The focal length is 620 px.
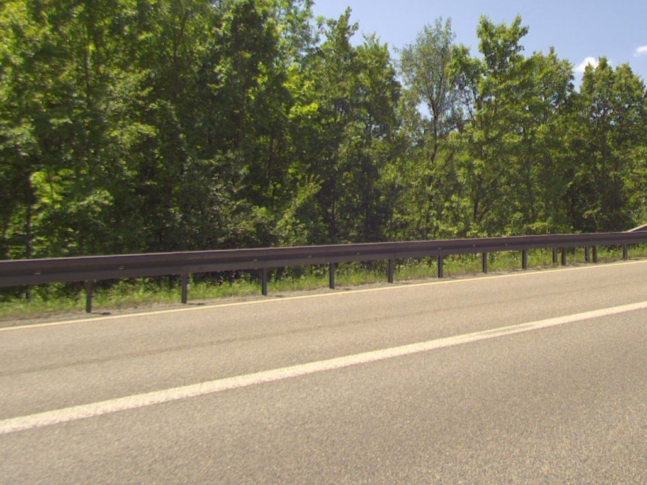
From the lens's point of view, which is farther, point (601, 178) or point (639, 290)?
point (601, 178)

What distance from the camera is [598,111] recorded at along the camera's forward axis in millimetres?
28147

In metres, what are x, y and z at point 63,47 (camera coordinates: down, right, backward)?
(-4.50, -6.10, -15.73)

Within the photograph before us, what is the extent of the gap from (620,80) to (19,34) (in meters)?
23.1

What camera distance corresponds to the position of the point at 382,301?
30.8 ft

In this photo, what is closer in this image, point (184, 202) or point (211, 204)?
point (184, 202)

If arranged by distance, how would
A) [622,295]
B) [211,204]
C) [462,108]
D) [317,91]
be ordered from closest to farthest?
[622,295] → [211,204] → [462,108] → [317,91]

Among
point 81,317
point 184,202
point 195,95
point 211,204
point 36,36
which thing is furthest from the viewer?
point 195,95

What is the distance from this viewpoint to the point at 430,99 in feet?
78.1

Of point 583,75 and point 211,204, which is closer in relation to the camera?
point 211,204

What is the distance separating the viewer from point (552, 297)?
31.1 ft

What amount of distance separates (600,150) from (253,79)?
20.1 m

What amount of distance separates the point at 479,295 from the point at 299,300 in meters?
2.82

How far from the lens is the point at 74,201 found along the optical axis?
13044 mm

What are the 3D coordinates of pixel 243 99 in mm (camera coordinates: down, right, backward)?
(-4309, -2417, -19864)

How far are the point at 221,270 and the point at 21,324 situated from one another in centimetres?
266

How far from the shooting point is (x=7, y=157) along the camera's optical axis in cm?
1632

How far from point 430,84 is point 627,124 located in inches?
415

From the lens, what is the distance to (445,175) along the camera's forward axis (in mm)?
22551

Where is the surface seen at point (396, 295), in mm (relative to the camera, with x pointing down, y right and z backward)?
(805, 1184, -9937)

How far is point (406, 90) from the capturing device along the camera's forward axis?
2546 cm

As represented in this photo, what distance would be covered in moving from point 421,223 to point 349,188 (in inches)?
218

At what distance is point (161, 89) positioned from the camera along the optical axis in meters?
23.2
